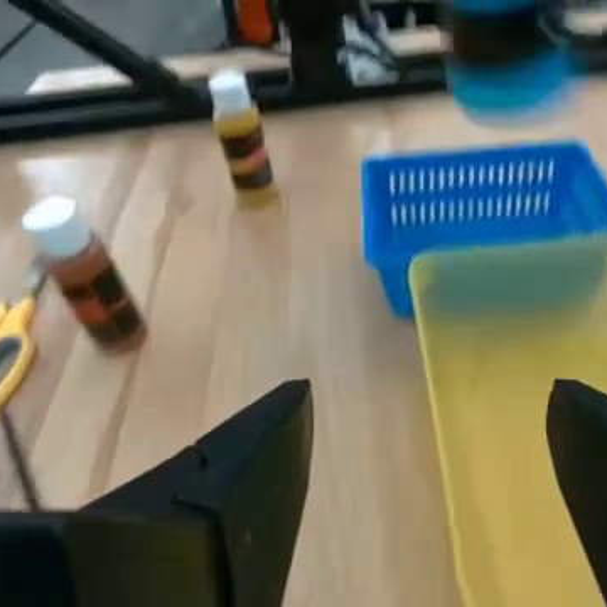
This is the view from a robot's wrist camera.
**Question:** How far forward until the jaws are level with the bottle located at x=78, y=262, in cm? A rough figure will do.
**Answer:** 19 centimetres forward.

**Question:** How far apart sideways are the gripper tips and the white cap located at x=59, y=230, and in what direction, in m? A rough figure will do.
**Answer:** 0.17 metres left, approximately.

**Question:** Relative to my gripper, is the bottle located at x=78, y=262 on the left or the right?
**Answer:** I'd say left.

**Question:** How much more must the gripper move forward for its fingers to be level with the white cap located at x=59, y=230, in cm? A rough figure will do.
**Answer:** About 18 centimetres along the axis.

